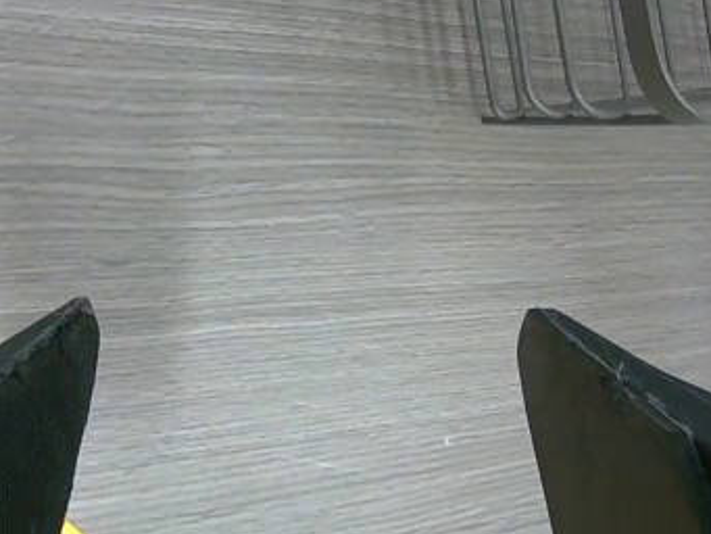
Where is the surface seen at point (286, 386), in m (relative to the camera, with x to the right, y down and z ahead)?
(-0.025, 0.042, 0.292)

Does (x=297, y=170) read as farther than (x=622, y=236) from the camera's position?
No

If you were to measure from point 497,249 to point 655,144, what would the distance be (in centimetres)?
10.6

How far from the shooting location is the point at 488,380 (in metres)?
0.335

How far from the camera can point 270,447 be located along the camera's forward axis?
0.949ft

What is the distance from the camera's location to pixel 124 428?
0.265m

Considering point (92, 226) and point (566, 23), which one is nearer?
point (92, 226)

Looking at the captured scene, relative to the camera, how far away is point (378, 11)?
0.310 m

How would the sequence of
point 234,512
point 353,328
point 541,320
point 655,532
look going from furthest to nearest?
point 353,328
point 234,512
point 541,320
point 655,532

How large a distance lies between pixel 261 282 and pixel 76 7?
0.361 ft

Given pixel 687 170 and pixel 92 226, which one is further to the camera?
pixel 687 170

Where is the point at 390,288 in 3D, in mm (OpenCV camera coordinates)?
(13, 8, 313)

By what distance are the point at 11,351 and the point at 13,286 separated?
0.142 m

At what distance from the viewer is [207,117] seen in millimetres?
277

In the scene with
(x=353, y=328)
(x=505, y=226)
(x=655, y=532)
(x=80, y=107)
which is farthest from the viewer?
(x=505, y=226)

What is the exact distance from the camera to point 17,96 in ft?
0.812

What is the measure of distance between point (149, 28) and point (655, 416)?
0.731 ft

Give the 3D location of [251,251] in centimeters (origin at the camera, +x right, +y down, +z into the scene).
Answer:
(-3.6, -0.6, 28.5)

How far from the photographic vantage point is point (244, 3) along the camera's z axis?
0.931 feet

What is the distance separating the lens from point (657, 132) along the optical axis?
1.256 feet

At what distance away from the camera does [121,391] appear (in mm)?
264

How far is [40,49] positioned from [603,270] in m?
0.248

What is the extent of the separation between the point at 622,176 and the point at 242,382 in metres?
0.199
